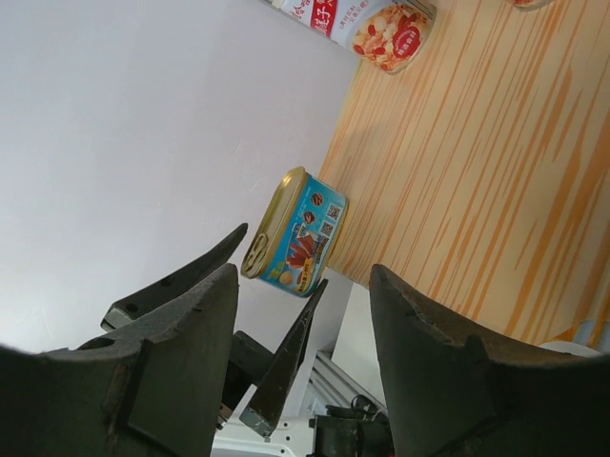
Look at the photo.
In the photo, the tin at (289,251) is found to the left of the gripper.
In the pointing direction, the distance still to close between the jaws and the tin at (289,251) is 9.1 cm.
